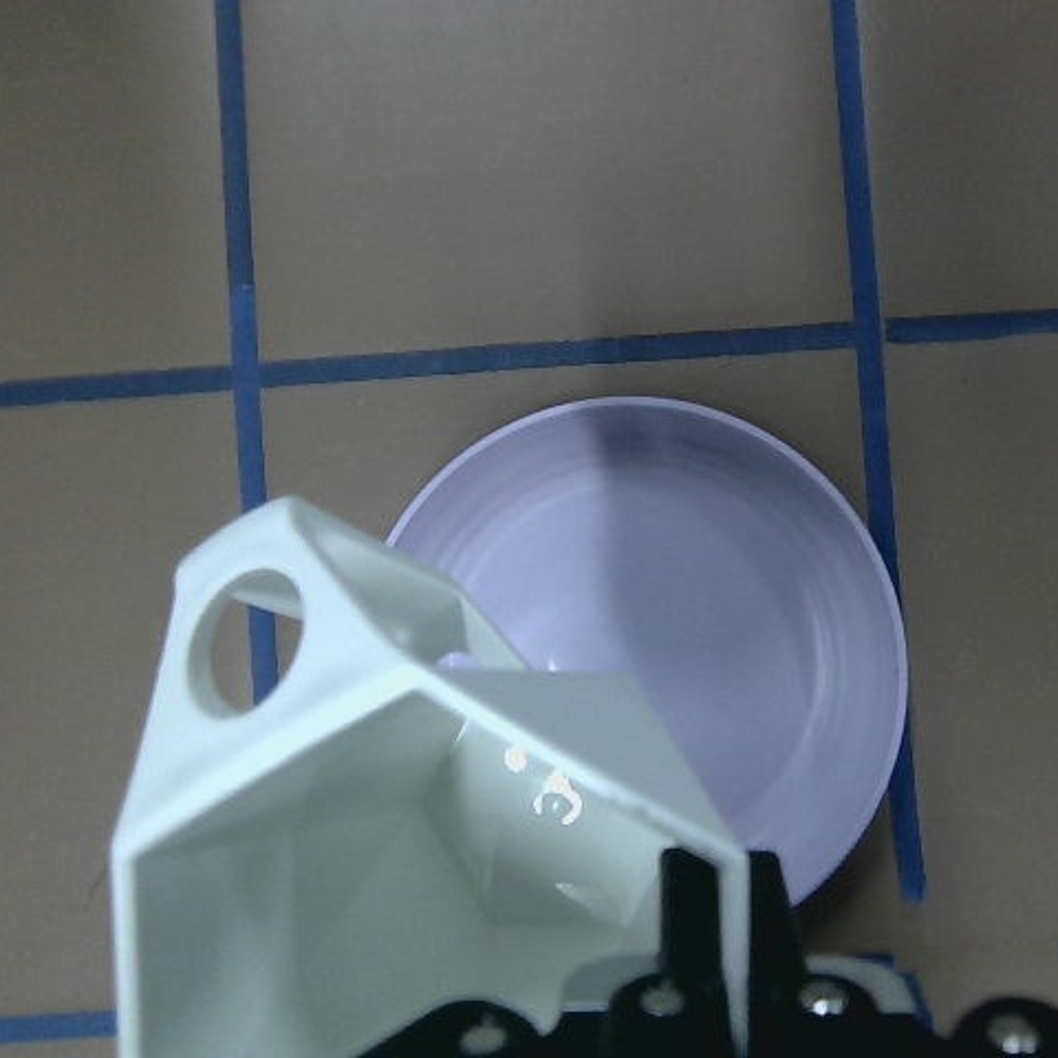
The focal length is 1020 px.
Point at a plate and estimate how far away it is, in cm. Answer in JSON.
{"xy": [646, 538], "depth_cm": 38.3}
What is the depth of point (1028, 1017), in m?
0.105
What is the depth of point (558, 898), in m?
0.209
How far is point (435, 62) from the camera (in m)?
0.389
